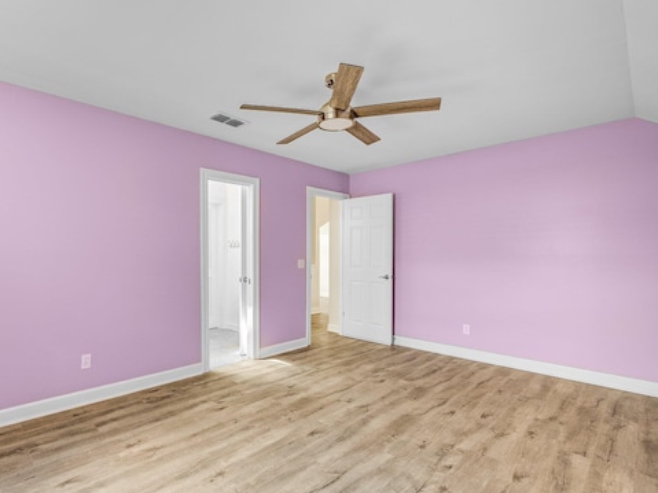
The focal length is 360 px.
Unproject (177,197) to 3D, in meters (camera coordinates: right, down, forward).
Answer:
(-1.56, -0.50, 3.53)

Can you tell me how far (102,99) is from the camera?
9.40 ft

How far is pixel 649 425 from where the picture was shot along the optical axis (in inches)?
116

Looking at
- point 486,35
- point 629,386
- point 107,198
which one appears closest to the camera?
point 486,35

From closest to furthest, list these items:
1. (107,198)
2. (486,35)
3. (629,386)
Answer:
(486,35) < (107,198) < (629,386)

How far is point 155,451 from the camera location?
7.12 feet

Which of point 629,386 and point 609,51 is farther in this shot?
point 629,386

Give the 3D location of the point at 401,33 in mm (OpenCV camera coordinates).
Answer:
(395, -1215, 2194)

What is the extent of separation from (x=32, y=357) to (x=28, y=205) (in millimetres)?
1193

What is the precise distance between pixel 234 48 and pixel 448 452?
293 centimetres

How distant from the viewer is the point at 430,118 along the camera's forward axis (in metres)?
3.56

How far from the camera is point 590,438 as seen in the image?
2.68m

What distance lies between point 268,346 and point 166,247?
181 cm

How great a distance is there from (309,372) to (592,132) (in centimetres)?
375

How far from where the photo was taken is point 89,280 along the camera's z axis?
9.43ft

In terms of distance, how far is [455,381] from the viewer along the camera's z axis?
3.79 m

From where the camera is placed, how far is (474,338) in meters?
4.62

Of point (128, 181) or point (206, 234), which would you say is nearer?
point (128, 181)

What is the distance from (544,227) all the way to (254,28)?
3.61 metres

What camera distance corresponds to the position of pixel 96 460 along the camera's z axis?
2.02 meters

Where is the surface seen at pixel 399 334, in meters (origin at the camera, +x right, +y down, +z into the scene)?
(0.96, 1.27, 5.24)

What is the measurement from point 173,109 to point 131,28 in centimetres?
114
